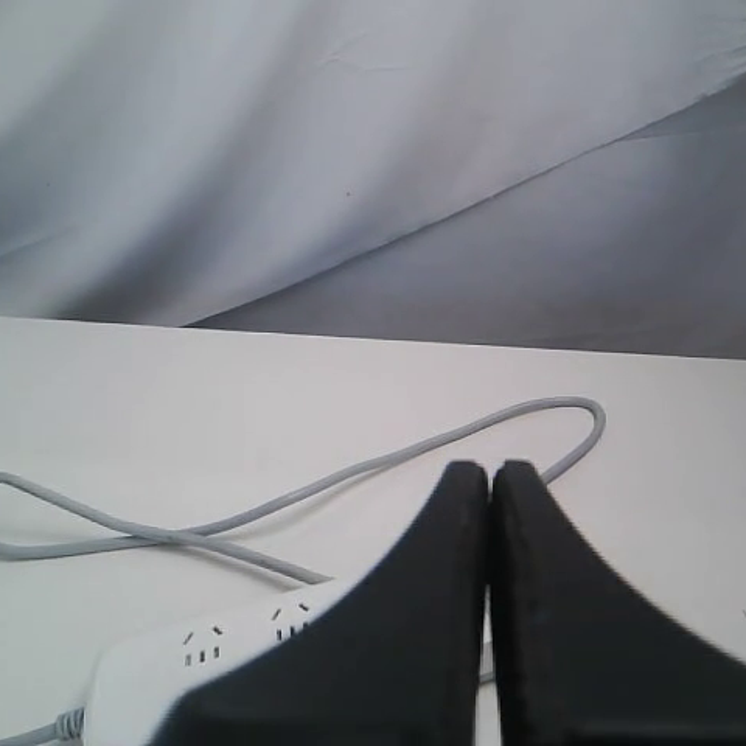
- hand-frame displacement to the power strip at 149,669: left 15.1 cm, then down 19.2 cm, then forward 18.1 cm
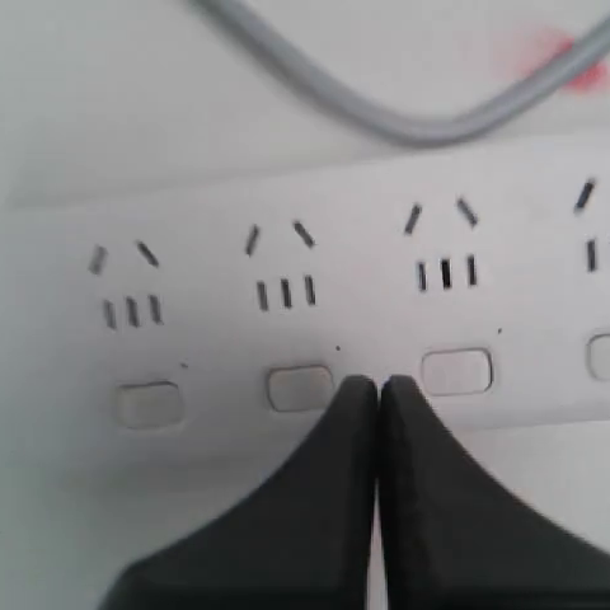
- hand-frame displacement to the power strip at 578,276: right 5.3 cm, then up 1.7 cm, then forward 5.2 cm
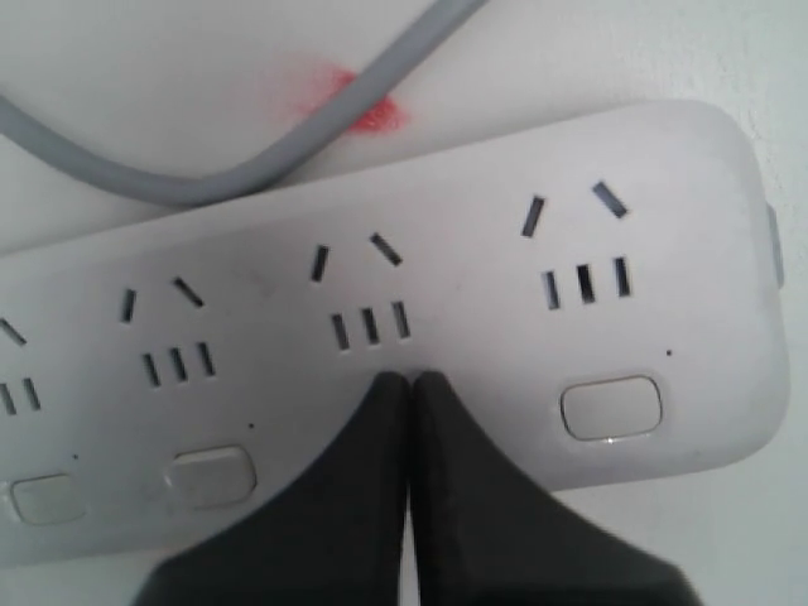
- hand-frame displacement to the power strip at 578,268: right 2.9 cm, then up 3.7 cm, then forward 0.1 cm
